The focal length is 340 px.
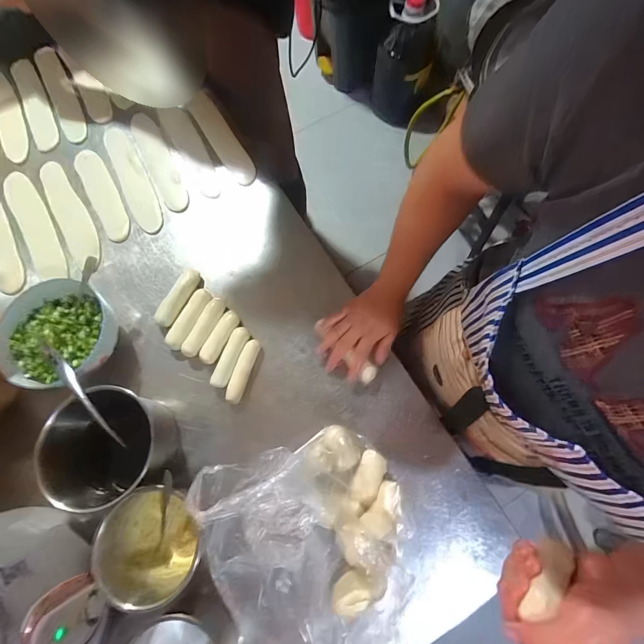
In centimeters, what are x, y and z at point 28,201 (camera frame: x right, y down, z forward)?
(-61.4, -25.2, 71.2)

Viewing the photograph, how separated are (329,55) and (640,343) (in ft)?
6.436

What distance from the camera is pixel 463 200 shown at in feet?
1.370

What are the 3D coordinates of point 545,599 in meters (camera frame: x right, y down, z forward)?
(0.185, 0.230, 0.282)

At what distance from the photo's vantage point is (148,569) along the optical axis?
47.2 cm

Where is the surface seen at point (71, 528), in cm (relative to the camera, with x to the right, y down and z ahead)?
(-34.6, 28.6, 46.9)

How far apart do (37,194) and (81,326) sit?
1.255 ft

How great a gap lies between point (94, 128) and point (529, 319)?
0.920 meters

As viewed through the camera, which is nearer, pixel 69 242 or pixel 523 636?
pixel 523 636

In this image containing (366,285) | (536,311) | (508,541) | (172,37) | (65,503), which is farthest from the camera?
(366,285)

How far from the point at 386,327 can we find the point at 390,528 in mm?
277

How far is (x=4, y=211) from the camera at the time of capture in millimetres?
694

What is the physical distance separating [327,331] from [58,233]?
22.94 inches

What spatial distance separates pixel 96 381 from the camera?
1.963 feet

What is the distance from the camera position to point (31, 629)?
340 millimetres

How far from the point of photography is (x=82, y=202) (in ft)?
2.229

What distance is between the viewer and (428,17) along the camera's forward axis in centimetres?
148.5

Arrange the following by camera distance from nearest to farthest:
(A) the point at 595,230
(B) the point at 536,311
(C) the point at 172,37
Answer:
1. (A) the point at 595,230
2. (B) the point at 536,311
3. (C) the point at 172,37

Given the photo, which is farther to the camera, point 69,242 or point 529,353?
point 69,242

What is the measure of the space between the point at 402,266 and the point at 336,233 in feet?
4.892

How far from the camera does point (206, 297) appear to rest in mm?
579

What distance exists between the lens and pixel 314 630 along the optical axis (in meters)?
0.436

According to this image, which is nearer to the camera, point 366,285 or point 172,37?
point 172,37
